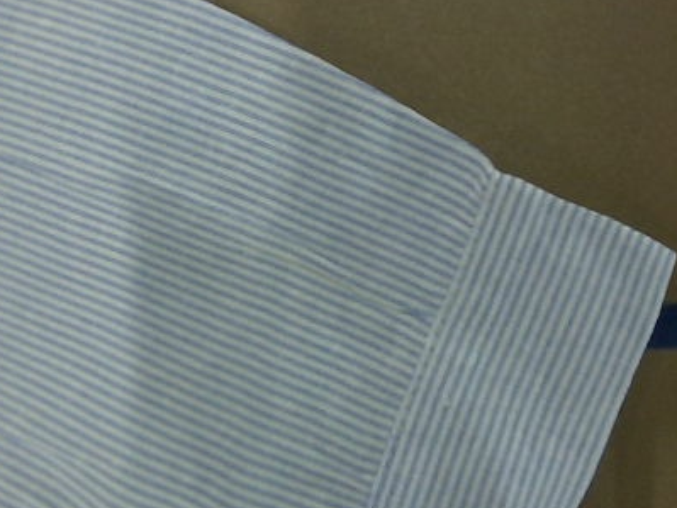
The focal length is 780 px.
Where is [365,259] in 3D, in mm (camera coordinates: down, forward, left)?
(1, 178, -6)

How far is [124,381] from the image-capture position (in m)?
0.184

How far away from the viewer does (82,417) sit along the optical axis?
18.5 centimetres

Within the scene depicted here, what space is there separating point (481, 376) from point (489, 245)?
0.094 ft

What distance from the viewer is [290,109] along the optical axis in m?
0.180

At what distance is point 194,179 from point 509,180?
0.072m

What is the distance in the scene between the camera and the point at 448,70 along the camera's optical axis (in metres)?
0.174

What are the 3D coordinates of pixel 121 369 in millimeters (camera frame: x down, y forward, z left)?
(26, 184, 50)

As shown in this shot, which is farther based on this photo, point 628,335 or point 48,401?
point 48,401

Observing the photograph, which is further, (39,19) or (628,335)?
(39,19)

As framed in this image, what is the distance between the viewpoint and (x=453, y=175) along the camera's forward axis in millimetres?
175

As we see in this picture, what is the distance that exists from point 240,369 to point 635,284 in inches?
3.51

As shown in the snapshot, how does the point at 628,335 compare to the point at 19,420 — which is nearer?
the point at 628,335

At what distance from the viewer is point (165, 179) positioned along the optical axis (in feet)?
0.605

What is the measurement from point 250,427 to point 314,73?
3.19 inches

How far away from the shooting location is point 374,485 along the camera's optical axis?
0.174 m

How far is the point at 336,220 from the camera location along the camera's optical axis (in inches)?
7.05

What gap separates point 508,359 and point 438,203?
38 millimetres

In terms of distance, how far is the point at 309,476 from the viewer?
0.581 ft

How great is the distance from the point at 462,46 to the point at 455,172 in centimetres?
2.8

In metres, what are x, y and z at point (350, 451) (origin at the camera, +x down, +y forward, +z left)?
(0.043, 0.176, -0.003)
